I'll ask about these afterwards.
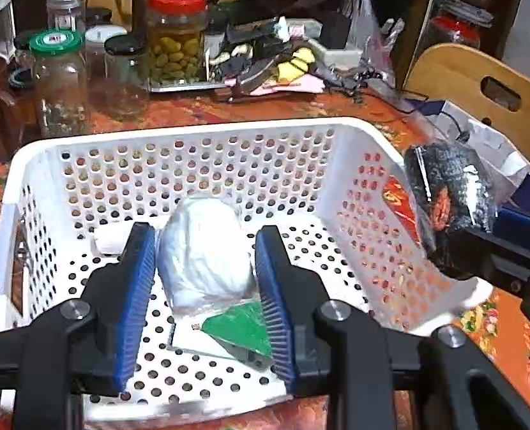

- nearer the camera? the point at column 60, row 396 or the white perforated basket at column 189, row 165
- the point at column 60, row 396
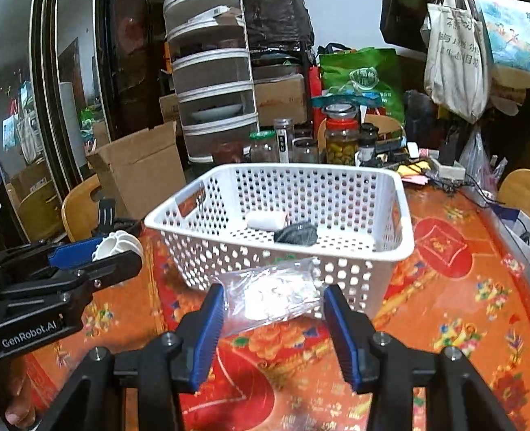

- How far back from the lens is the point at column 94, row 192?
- 67.2 cm
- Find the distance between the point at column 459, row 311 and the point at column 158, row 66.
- 153.8 cm
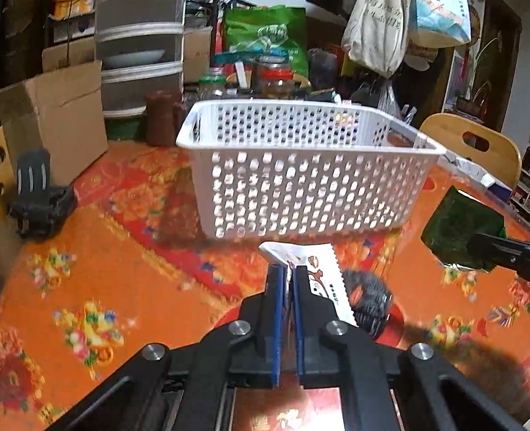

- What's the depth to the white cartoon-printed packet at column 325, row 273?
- 14.2 cm
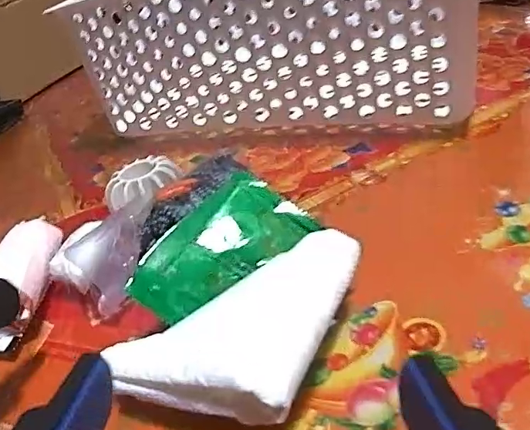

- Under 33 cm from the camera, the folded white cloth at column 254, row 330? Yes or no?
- yes
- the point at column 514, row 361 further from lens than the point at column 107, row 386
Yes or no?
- yes
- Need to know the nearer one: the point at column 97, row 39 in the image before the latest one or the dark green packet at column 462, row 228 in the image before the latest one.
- the dark green packet at column 462, row 228 in the image before the latest one
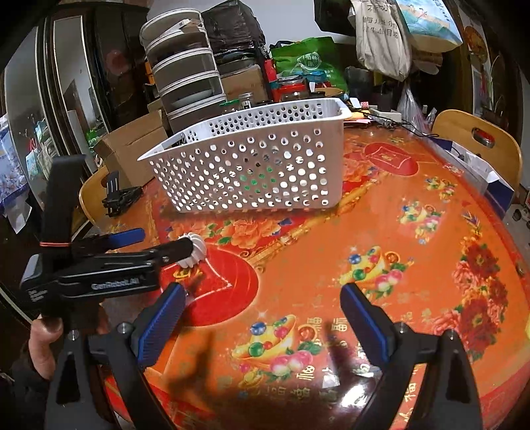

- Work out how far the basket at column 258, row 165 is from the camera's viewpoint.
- 22.5 cm
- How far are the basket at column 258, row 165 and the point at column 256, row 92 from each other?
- 94.9 cm
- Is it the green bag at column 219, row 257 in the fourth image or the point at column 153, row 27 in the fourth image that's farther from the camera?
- the point at column 153, row 27 in the fourth image
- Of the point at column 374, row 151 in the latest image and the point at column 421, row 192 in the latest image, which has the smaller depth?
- the point at column 421, row 192 in the latest image
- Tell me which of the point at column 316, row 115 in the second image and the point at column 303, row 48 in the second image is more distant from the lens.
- the point at column 316, row 115 in the second image
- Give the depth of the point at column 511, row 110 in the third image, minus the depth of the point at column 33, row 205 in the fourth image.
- 170.6 cm
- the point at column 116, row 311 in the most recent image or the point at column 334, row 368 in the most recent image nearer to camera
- the point at column 334, row 368 in the most recent image
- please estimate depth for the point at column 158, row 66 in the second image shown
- 110.5 cm
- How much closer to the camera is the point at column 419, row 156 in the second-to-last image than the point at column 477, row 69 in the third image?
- 137.4 cm
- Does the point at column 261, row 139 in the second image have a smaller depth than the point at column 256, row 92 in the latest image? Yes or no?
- yes
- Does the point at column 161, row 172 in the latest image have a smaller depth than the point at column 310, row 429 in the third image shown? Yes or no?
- no
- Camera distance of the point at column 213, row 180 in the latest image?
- 25.4 cm
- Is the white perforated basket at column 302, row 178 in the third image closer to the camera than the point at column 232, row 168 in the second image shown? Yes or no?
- yes
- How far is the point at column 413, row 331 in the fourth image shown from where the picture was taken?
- 17.2 cm
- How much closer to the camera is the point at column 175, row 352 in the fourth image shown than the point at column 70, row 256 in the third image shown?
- 13.0 cm
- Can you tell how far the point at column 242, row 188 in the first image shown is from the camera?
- 36.8 cm
